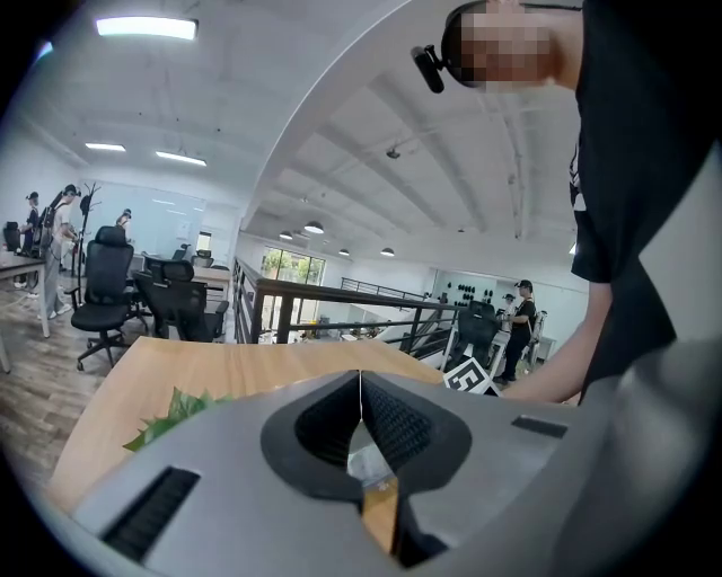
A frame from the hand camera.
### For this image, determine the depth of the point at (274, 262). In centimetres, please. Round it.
580 centimetres or so.

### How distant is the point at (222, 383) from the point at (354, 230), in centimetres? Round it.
Around 691 centimetres.

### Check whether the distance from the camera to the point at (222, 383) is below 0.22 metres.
No.

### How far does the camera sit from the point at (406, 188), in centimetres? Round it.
I'd estimate 409 centimetres.

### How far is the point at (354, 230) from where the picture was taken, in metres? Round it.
I'd say 6.75 metres.

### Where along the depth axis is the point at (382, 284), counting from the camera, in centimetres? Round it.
The depth is 663 centimetres.

